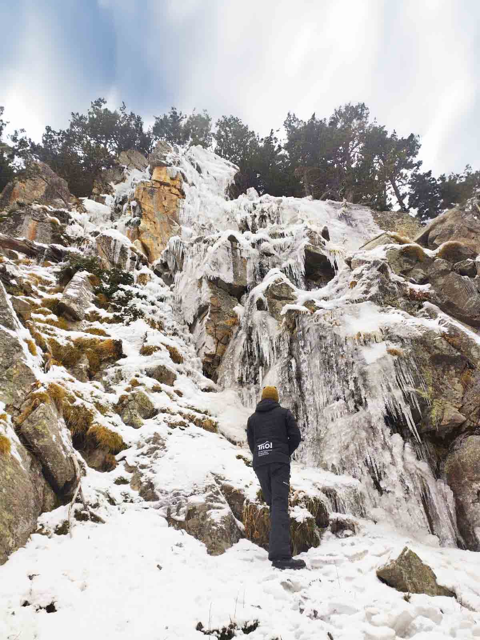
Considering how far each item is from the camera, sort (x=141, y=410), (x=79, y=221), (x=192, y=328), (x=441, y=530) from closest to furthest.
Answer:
(x=441, y=530)
(x=141, y=410)
(x=192, y=328)
(x=79, y=221)

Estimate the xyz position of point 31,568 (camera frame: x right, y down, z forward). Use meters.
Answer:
(-2.07, 2.46, 3.60)

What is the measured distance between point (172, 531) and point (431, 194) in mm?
28401

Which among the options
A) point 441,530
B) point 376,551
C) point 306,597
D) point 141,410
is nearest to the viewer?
point 306,597

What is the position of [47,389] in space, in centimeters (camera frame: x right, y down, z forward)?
(-316, 115, 598)

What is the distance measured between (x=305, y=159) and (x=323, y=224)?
10.9 metres

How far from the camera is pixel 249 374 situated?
10.6 m

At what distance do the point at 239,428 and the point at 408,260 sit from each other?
7.92 m

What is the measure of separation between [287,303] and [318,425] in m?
4.58

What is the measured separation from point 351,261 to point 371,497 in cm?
834

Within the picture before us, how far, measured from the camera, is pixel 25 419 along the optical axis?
16.4 ft

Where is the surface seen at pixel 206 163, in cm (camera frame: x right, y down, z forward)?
(-261, -1224, 2844)

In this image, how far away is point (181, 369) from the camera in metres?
10.4

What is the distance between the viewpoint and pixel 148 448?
6.70 m

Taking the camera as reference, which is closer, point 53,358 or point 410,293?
point 53,358

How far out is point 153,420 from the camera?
7582 millimetres

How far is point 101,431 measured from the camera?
647cm

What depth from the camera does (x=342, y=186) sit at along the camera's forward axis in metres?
27.9

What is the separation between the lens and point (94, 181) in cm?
2762

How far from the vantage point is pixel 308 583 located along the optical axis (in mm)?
4008

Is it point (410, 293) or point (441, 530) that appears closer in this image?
point (441, 530)

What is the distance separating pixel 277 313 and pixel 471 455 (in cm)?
629

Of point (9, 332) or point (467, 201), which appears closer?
point (9, 332)
